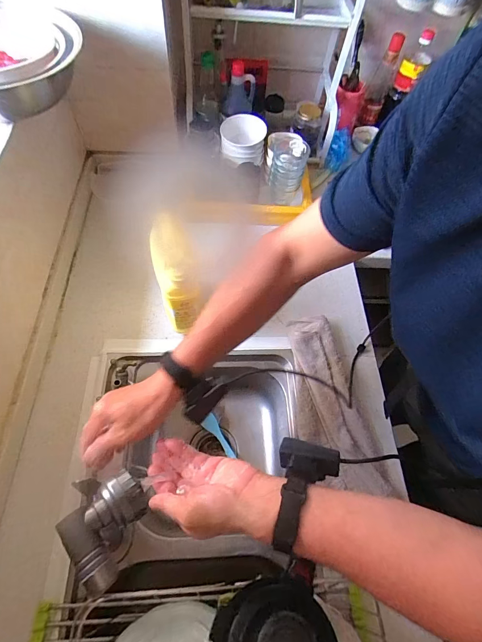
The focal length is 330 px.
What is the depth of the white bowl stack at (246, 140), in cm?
80.0
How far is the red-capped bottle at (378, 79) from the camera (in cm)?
93.7
